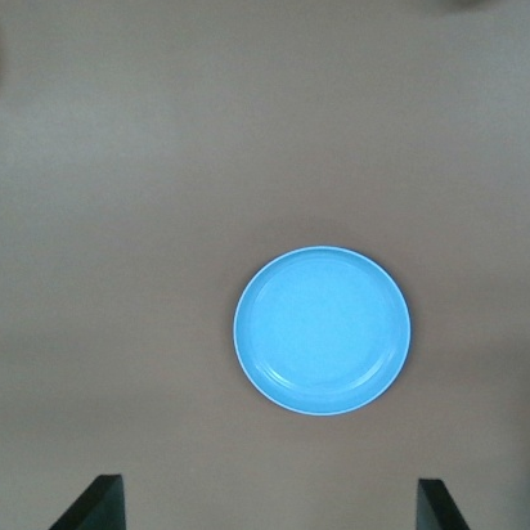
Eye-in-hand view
Estimate the left/right move needed to align the gripper with the blue plate @ (323, 320). Roughly is fine.
=> Right: 0.03 meters
gripper pushed 0.6 meters where it points... still short of the blue plate @ (323, 320)?
=> No
